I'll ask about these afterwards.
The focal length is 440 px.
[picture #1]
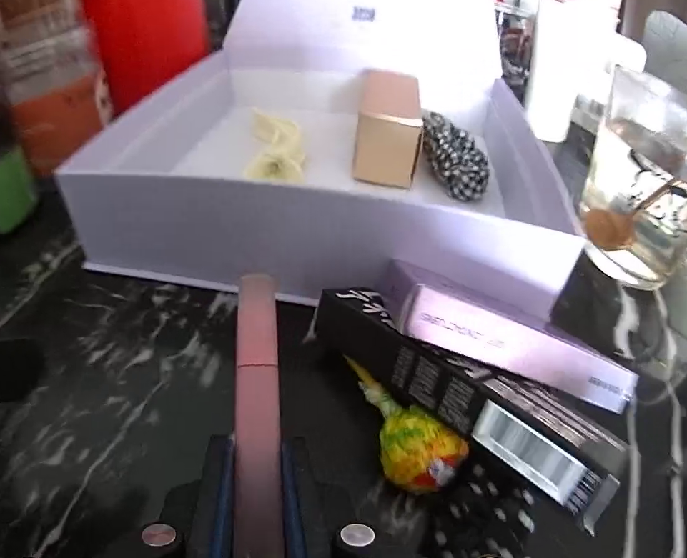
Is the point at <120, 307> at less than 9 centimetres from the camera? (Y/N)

N

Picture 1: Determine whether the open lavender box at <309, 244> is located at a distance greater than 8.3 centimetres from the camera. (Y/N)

Y

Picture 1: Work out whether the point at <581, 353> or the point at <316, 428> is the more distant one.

the point at <316, 428>

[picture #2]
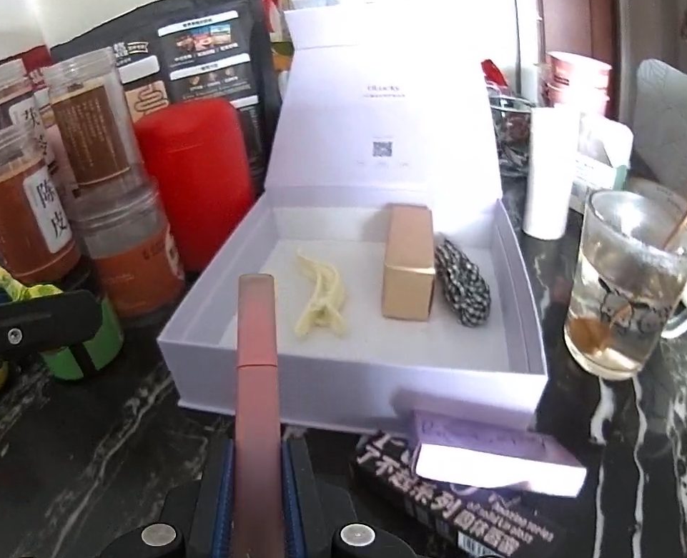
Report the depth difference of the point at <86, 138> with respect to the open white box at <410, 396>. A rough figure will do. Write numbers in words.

five centimetres

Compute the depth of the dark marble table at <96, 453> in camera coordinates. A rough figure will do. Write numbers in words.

twenty-four centimetres

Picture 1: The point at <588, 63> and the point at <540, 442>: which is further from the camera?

the point at <588, 63>

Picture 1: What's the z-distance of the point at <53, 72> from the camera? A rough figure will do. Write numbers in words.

twenty-one centimetres

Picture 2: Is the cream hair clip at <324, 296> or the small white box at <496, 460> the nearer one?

the small white box

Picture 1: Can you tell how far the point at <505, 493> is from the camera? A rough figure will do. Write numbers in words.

eleven centimetres

